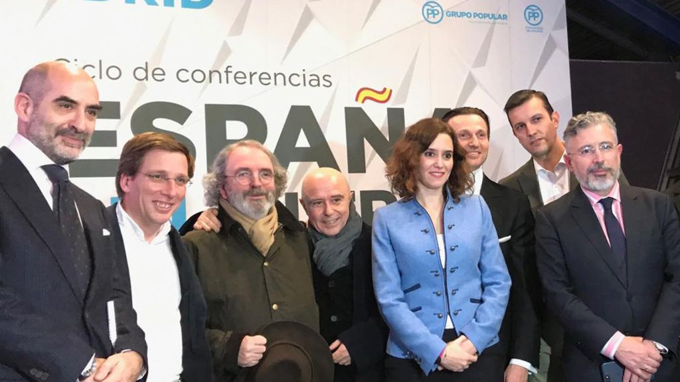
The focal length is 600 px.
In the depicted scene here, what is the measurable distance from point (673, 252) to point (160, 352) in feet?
7.40

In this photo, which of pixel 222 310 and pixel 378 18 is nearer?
pixel 222 310

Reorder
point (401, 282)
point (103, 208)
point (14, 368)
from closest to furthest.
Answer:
point (14, 368) < point (103, 208) < point (401, 282)

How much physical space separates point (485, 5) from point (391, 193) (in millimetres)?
1865

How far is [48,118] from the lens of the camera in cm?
208

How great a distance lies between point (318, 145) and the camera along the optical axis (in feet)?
15.6

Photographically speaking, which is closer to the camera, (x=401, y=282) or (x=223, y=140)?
(x=401, y=282)

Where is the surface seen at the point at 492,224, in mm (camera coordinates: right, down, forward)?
(716, 158, 2828)

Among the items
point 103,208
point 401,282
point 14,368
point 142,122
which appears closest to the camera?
point 14,368

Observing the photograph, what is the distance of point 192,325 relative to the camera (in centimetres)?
251

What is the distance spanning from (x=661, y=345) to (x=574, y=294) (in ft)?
1.31

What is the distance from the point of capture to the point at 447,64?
5094mm

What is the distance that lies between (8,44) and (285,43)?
6.45 ft

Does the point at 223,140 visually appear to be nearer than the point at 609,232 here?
No

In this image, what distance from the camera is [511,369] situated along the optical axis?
2855 mm

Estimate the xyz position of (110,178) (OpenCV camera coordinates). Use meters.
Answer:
(-1.67, -0.09, 4.38)

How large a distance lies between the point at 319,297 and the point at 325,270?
0.15m

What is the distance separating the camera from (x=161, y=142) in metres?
2.60

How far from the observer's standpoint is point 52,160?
6.83 ft

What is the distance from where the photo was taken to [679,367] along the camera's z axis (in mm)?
2654

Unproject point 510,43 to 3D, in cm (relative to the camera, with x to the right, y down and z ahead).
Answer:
(149, -129, 526)

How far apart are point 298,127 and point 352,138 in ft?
1.46

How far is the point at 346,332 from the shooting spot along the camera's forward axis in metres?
2.89
